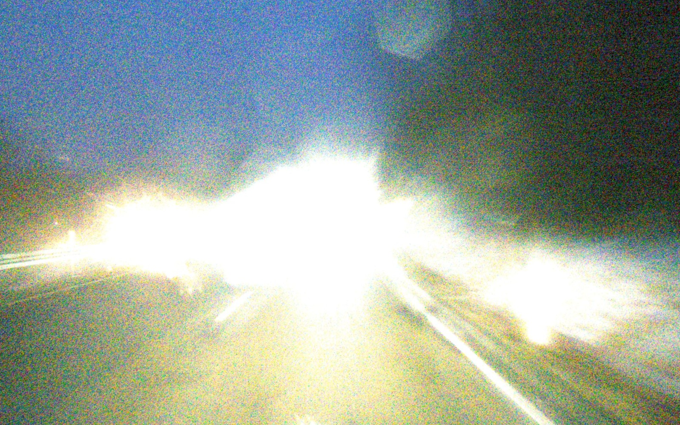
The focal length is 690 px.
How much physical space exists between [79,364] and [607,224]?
12.4m

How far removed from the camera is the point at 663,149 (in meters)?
13.0

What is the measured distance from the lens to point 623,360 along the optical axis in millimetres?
7521

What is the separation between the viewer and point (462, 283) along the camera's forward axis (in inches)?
609

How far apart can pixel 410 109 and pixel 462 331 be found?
35.0 m

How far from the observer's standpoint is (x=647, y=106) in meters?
15.0

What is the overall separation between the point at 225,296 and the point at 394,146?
4939 cm

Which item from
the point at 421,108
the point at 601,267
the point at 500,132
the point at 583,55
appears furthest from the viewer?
the point at 421,108

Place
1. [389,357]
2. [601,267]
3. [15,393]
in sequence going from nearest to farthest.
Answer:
[15,393]
[389,357]
[601,267]

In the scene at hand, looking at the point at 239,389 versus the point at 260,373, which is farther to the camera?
the point at 260,373

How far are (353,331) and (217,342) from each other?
1996mm

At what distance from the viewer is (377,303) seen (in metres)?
13.0

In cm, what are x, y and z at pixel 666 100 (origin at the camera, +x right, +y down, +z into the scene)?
(690, -225, 1456)

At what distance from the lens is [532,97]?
880 inches

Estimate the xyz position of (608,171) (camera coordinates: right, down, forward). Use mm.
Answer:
(5994, -866, 15352)

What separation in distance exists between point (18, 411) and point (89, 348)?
265 centimetres

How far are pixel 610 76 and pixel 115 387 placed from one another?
41.6 feet

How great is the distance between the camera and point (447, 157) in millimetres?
40271

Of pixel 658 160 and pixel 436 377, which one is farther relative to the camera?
pixel 658 160

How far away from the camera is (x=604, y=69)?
1538cm

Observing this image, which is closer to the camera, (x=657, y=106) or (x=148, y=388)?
(x=148, y=388)

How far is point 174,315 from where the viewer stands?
428 inches

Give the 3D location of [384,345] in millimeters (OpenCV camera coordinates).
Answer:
(548, 1562, 8468)
